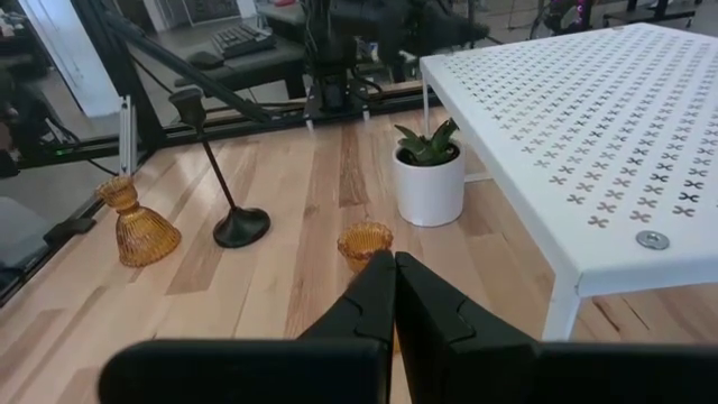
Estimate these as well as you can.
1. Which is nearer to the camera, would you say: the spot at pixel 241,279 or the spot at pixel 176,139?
The spot at pixel 241,279 is in front.
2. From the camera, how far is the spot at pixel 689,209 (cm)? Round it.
The spot at pixel 689,209 sits about 14 centimetres away.
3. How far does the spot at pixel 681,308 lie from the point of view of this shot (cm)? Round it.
It's about 27 centimetres away.
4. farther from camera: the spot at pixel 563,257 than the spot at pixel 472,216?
no
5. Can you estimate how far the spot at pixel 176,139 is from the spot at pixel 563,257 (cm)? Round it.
The distance is about 72 centimetres.
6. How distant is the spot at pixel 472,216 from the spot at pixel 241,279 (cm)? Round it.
Estimated: 25 centimetres.
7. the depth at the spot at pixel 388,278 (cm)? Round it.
8 centimetres.
